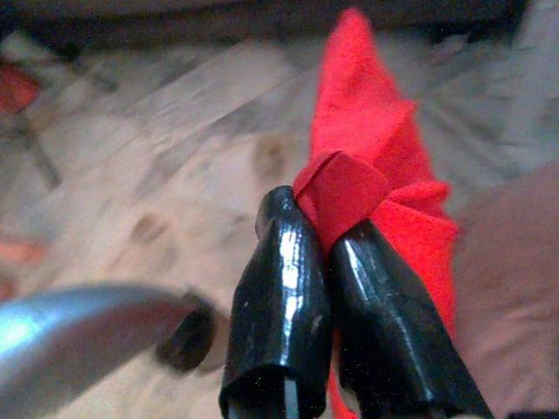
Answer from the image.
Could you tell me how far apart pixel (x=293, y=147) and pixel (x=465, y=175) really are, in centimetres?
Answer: Roughly 42 centimetres in a straight line.
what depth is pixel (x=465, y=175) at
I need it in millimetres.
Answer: Depth: 812 millimetres.
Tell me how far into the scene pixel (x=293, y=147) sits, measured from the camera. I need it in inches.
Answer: The camera is 37 inches from pixel (x=293, y=147).
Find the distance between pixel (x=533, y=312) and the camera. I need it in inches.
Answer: That's 16 inches.
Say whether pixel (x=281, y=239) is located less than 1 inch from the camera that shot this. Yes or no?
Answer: No.
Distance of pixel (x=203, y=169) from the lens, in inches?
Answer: That's 40 inches.
